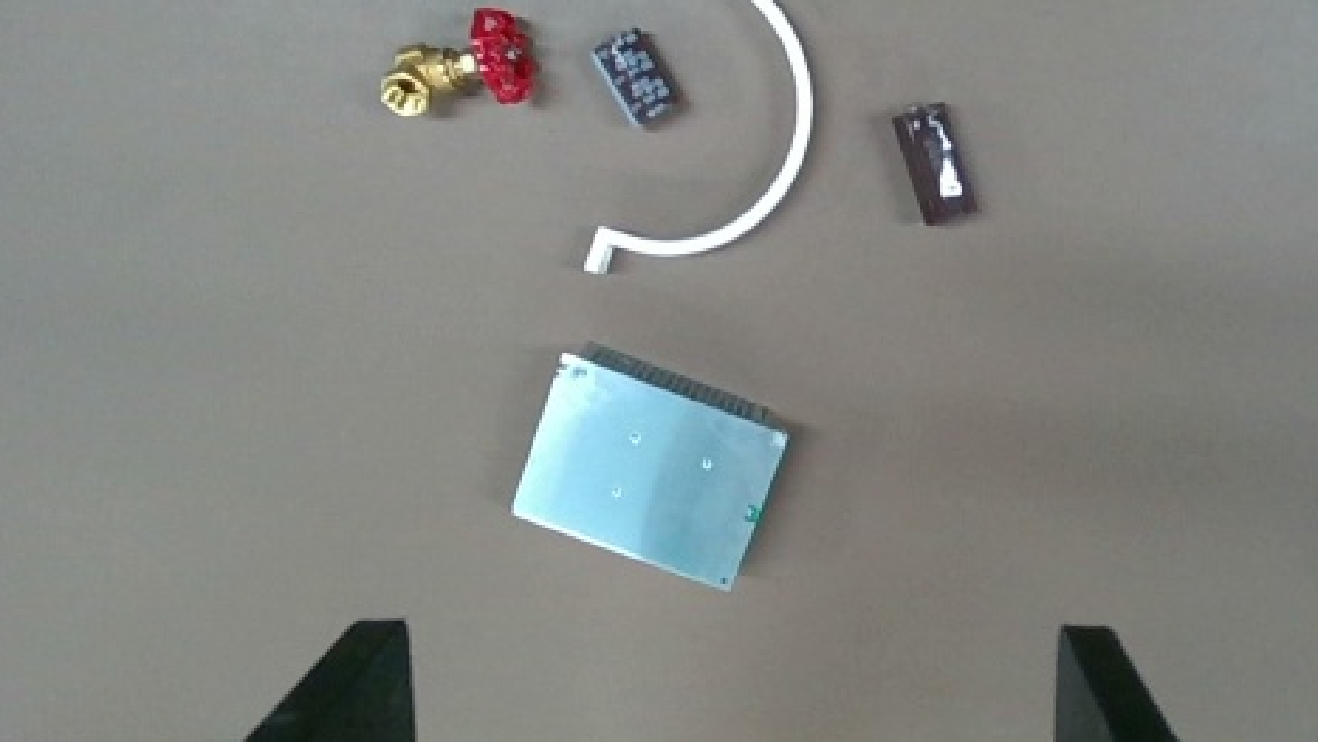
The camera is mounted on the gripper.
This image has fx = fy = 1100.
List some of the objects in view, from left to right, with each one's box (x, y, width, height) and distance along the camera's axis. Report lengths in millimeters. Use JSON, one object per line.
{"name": "brass valve", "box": [381, 45, 96, 71], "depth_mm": 574}
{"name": "silver metal box", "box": [514, 344, 276, 246], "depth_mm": 597}
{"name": "black capacitor", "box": [892, 102, 85, 124], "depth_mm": 583}

